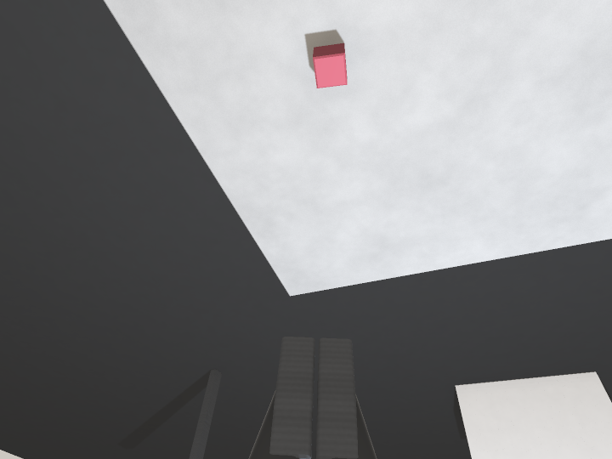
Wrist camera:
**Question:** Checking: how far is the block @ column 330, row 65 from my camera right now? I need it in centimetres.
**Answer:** Roughly 29.6 centimetres from the viewpoint.

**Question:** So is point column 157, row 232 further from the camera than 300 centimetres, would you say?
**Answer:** No.

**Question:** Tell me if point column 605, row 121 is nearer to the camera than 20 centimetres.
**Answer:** No.

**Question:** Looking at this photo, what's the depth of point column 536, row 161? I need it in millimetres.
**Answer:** It's 371 millimetres away.

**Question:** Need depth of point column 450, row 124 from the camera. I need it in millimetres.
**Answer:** Around 350 millimetres.

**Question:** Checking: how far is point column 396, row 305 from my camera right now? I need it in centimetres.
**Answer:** That's 190.3 centimetres.

